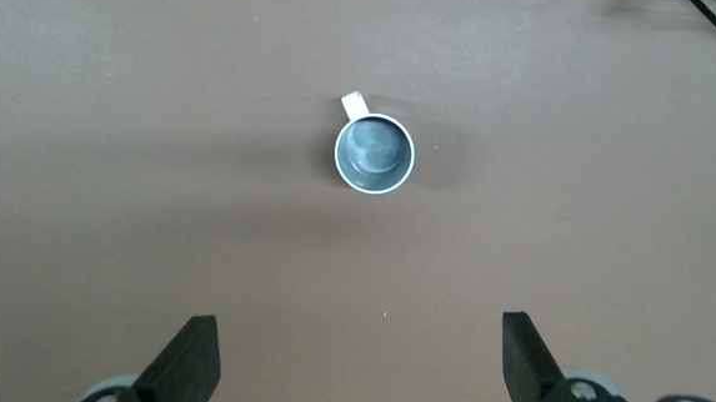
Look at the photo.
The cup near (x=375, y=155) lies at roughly 58.4 cm from the camera.
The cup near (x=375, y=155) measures 8.9 cm across.
